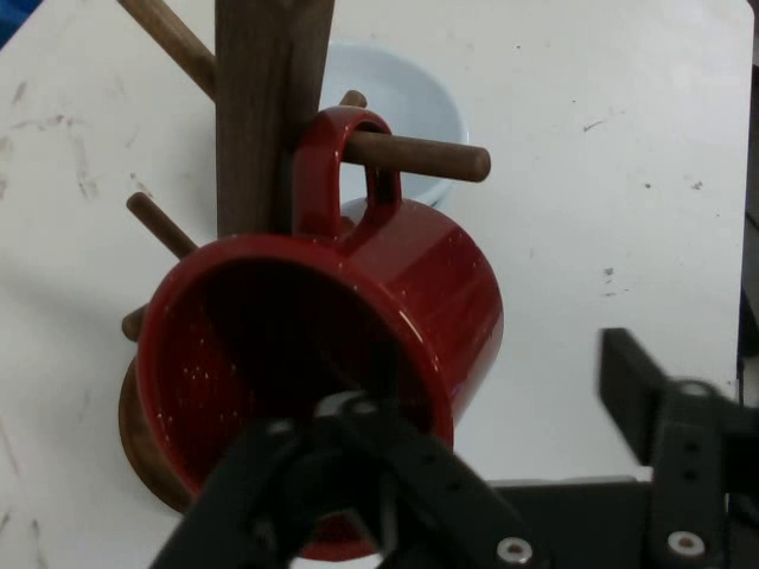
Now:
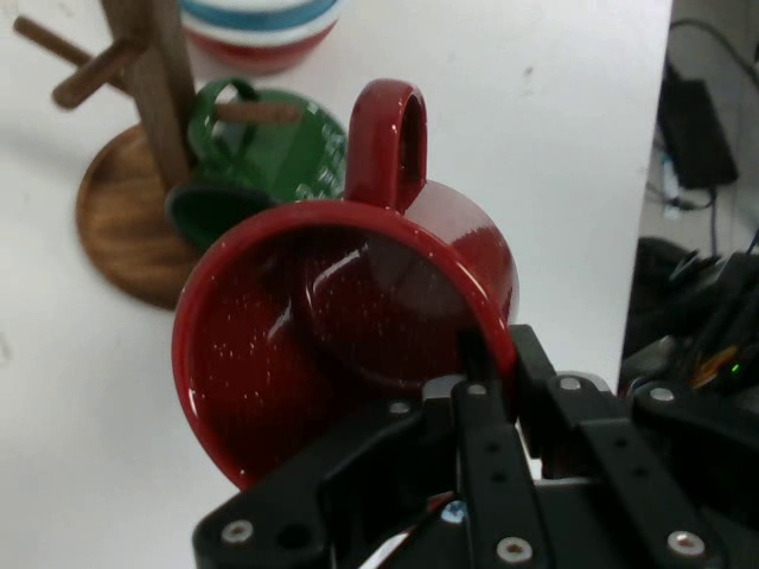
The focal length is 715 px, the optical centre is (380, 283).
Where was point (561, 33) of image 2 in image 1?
[636, 236]
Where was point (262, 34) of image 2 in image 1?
hidden
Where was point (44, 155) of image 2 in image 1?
[107, 350]
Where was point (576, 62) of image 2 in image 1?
[653, 266]
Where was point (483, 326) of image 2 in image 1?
moved
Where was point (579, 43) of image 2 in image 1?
[654, 247]
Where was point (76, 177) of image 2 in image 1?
hidden
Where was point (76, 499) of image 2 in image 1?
out of view
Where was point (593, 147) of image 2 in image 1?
[677, 358]
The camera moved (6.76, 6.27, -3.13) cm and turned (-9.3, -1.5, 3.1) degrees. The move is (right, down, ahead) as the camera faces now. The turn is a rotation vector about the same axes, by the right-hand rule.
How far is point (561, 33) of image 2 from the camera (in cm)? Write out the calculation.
Same point in image 1: (636, 236)
Lens distortion: small
Corrected for the turn = (636, 236) rotated by (9.3, 1.5, -3.1) degrees = (658, 101)
Parallax in x = 658 − 561 = 97 px
Pixels from centre = 658 − 380 = 278 px
Depth = (focal length × move right − pixels from centre × move ahead) ÷ parallax = (715 × 6.76 − 278 × (-3.13)) ÷ 97 = (4833.4 − (-870.14)) ÷ 97 = 5703.54 ÷ 97 = 58.8 cm
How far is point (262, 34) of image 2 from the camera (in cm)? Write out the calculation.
Same point in image 1: hidden, so can't triangulate
Depth ≈ 45.4 cm
